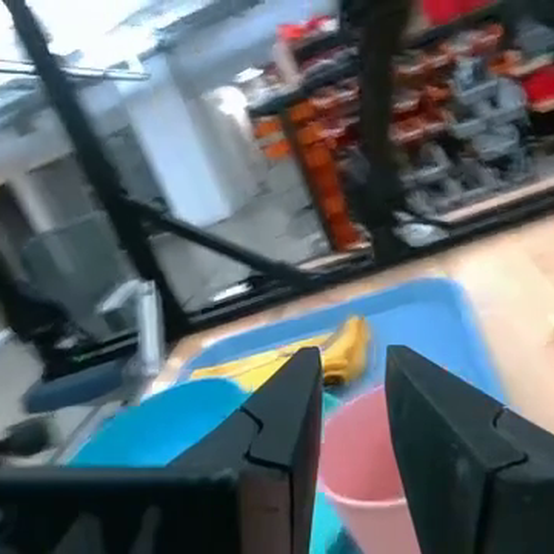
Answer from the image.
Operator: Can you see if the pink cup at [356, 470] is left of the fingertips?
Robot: no
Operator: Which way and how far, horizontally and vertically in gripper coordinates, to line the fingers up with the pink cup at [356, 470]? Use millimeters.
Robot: Go 15 mm right and 111 mm down.
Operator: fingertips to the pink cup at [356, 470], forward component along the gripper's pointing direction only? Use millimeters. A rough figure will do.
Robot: Roughly 92 mm ahead of the tips.
